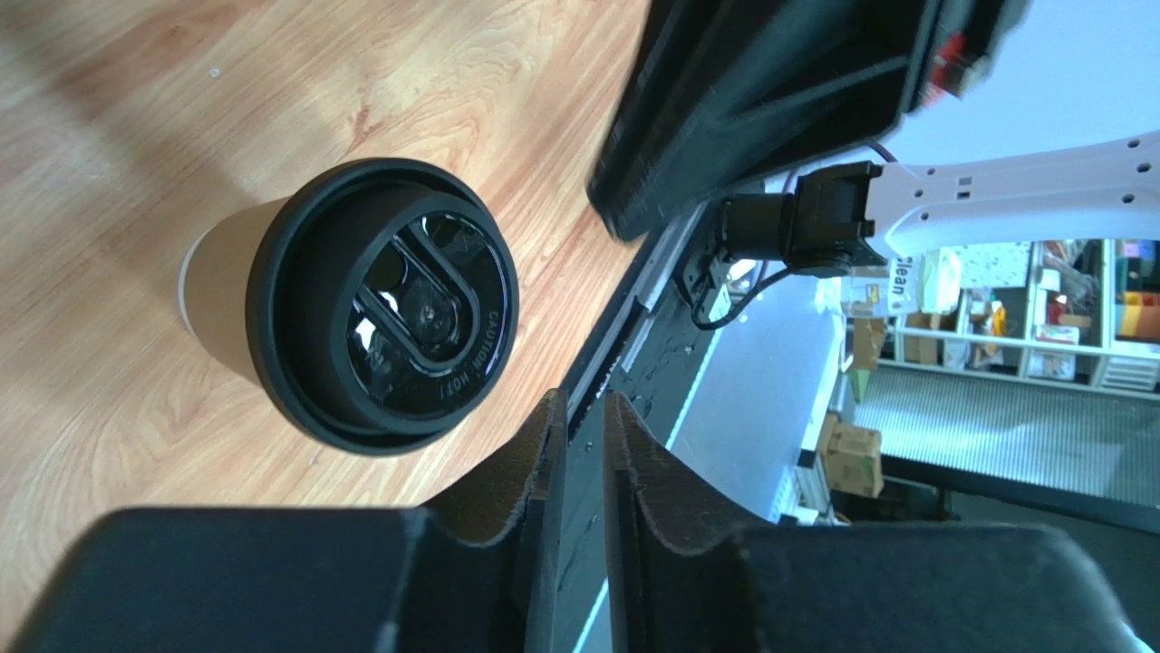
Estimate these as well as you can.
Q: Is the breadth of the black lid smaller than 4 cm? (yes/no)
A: no
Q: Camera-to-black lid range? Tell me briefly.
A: 15.9 cm or so.
